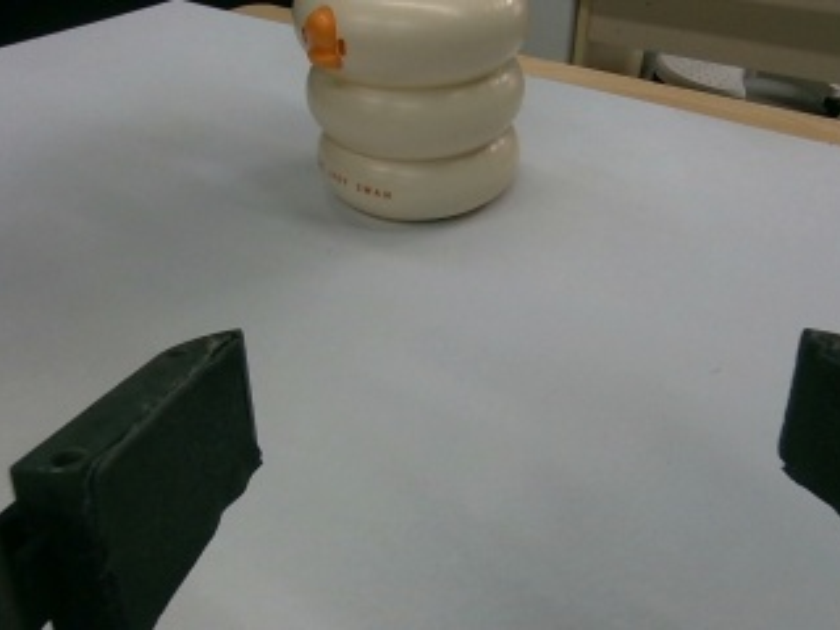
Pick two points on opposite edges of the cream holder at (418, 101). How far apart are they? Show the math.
True size ≈ 9.2 cm
Opposite edges: (311, 110), (515, 110)
Apparent size = 515 − 311 = 204 px
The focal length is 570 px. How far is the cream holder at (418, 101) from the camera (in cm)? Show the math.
Depth = focal length × true size ÷ apparent size = 570 × 9.2 ÷ 204 = 25.7 cm
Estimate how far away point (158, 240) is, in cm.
27.0
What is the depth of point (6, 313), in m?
0.23
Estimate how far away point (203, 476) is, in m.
0.07
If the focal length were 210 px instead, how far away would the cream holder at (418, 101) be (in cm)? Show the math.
Depth = focal length × true size ÷ apparent size = 210 × 9.2 ÷ 204 = 9.5 cm
